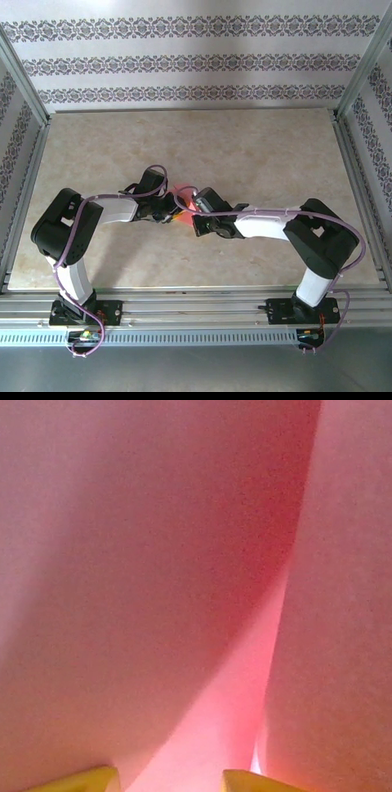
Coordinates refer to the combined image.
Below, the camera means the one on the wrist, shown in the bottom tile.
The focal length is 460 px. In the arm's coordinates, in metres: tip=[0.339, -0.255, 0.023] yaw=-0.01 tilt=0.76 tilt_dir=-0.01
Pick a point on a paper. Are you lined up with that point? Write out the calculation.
Paper: pixel (91, 552)
Going straight down, the gripper lands at: (156, 781)
Error right in the picture ≈ -0.012 m
Error up in the picture ≈ 0.052 m
Picture right, in the arm's axes = (cos(yaw), sin(yaw)) = (cos(-0.01), sin(-0.01)) = (1.000, -0.010)
Picture up, in the arm's axes = (-sin(yaw), cos(yaw)) = (0.010, 1.000)
Move = error right * picture right + error up * picture up = -0.012 * (1.000, -0.010) + 0.052 * (0.010, 1.000) = (-0.011, 0.052) m
Target = tip + move = (0.339, -0.255) + (-0.011, 0.052) = (0.328, -0.203) m
Distance to move = sqrt((-0.011)^2 + 0.052^2) = 0.053 m
Lined up (within 0.02 m)? 0.053 >= 0.02, so no
